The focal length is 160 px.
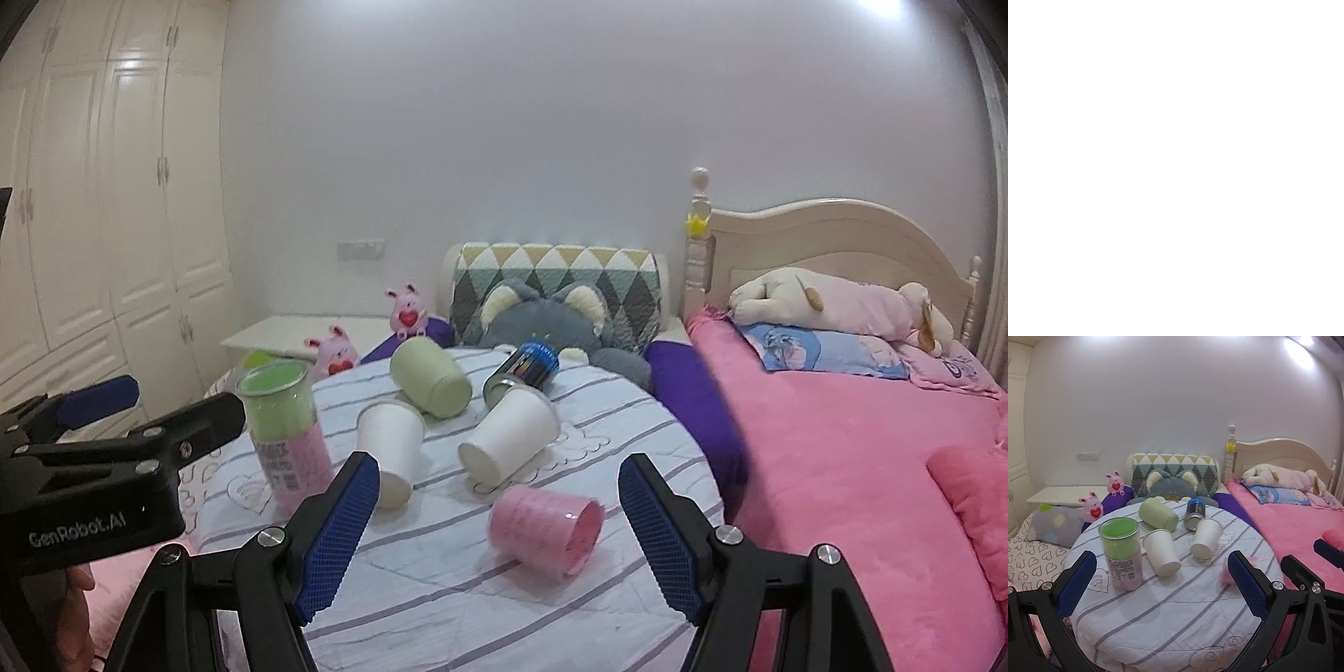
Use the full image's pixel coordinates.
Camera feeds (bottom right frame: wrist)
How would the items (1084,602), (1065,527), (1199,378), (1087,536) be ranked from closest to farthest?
(1084,602), (1087,536), (1065,527), (1199,378)

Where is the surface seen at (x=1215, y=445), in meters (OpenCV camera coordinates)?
(0.339, -0.495, 1.275)

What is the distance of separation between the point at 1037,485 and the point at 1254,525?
7.279 ft

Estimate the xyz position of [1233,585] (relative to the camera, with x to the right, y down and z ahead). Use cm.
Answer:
(12.5, 17.1, 29.1)

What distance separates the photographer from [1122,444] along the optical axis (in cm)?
125.8

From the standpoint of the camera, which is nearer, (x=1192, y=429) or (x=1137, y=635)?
(x=1137, y=635)

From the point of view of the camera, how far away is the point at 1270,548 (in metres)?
0.396

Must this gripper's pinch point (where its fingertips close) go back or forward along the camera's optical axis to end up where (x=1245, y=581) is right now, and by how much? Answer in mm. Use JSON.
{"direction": "back", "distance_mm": 46}

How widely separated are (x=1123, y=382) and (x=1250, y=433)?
3.886 feet

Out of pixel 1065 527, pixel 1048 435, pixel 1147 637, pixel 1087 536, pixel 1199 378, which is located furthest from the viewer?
pixel 1048 435

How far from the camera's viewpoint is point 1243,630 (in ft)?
0.630

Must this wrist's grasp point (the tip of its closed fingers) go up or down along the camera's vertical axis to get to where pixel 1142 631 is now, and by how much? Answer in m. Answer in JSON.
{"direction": "down", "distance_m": 0.171}

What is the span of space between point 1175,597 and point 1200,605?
2.02 inches

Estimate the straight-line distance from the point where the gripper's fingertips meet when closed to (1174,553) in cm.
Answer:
19.9

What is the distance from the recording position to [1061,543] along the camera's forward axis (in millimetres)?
869

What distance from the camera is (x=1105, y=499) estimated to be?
0.949m

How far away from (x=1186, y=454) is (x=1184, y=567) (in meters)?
1.124

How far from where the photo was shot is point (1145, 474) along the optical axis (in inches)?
45.97

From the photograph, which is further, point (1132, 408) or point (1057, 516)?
point (1132, 408)

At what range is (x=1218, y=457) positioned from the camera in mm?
1320

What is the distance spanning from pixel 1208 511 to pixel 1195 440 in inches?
34.40

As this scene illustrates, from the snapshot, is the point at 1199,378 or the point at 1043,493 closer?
the point at 1199,378

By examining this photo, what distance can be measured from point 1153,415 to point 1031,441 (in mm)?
1455

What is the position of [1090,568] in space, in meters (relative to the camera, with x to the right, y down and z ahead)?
(-0.059, 0.045, 0.093)

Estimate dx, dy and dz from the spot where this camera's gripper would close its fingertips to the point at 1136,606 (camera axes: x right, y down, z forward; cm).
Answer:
(-5.5, 14.8, 10.7)

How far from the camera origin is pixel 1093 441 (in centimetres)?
122.8

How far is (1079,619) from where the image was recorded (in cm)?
18.4
